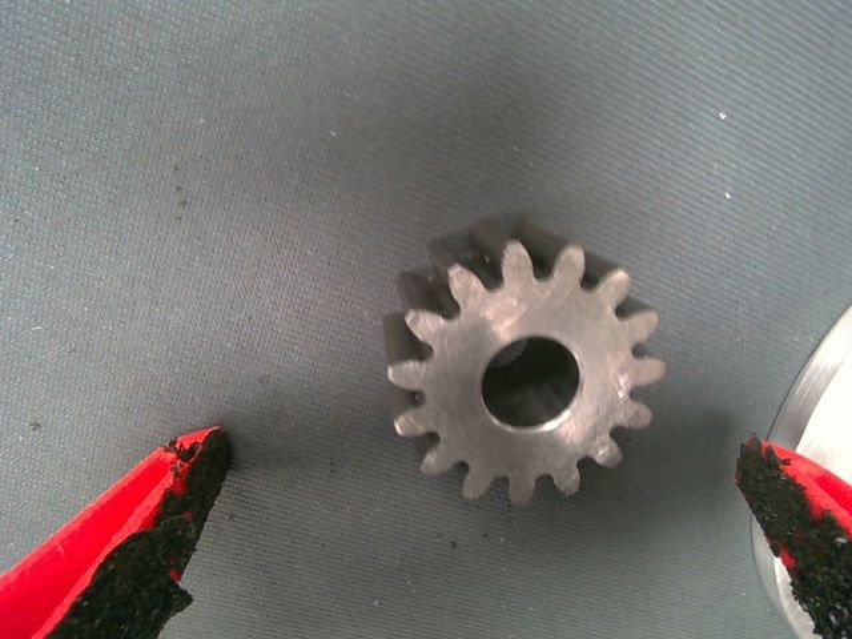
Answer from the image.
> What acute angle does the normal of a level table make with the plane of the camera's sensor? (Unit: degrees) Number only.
72
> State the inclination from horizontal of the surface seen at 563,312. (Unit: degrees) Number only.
2
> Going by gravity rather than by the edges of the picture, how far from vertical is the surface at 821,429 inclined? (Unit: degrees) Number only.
87
